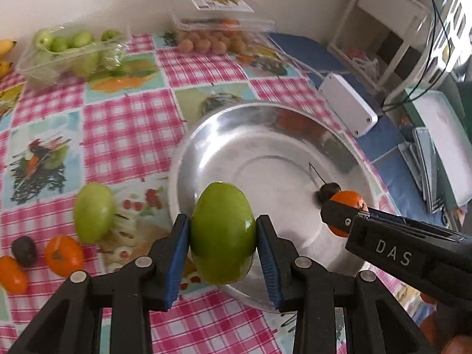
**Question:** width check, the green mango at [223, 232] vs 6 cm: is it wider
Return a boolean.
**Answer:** false

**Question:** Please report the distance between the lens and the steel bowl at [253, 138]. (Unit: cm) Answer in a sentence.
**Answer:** Seen from the camera, the steel bowl at [253, 138] lies at a depth of 26.8 cm.

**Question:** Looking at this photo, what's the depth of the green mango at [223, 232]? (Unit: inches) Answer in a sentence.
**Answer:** From the lens, the green mango at [223, 232] is about 4.1 in away.

